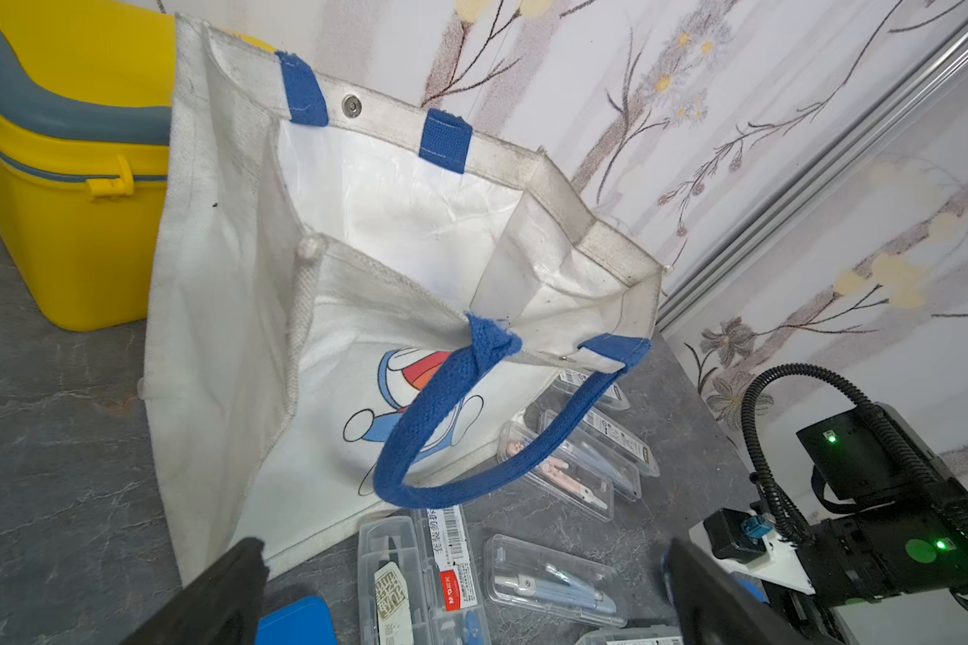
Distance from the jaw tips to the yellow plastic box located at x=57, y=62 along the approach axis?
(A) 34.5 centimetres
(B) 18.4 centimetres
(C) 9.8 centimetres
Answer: B
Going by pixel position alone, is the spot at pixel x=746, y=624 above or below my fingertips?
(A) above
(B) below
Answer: B
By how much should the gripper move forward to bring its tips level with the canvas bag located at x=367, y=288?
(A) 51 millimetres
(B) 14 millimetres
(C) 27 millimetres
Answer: A
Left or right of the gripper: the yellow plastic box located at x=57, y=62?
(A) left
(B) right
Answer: A
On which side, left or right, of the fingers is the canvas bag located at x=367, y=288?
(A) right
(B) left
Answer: B
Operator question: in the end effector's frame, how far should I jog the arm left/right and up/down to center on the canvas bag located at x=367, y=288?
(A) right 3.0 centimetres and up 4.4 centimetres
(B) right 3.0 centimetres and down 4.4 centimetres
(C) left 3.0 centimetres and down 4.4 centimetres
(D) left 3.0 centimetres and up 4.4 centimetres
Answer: D
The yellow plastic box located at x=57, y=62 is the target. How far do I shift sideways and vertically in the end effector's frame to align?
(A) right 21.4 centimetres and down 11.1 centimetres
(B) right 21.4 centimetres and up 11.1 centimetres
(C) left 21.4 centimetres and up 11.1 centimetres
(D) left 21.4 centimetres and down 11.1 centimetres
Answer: C
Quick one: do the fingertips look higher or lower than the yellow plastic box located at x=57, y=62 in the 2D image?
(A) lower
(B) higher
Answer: A
